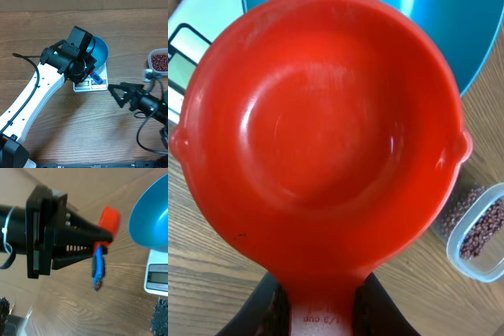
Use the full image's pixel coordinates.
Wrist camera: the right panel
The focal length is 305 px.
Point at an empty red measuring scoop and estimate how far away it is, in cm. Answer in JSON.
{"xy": [320, 141], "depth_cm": 9.5}
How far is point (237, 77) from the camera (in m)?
0.084
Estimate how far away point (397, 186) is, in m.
0.091
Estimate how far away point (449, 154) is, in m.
0.080
